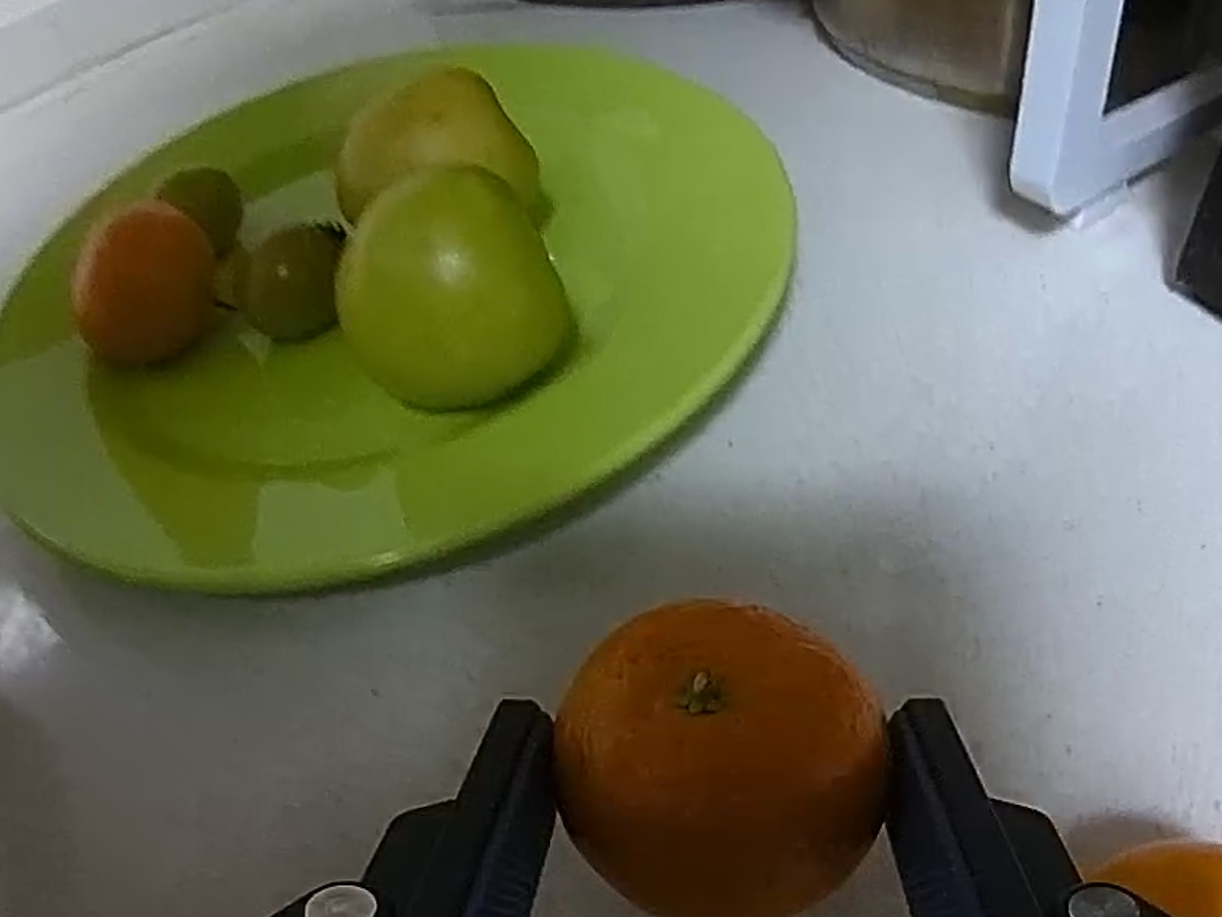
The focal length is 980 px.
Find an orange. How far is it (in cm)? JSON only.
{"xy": [718, 740], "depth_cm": 10.3}
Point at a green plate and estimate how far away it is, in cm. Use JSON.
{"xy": [234, 468], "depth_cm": 19.4}
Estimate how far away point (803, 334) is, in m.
0.230
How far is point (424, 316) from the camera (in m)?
0.181
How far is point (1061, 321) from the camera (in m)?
0.234
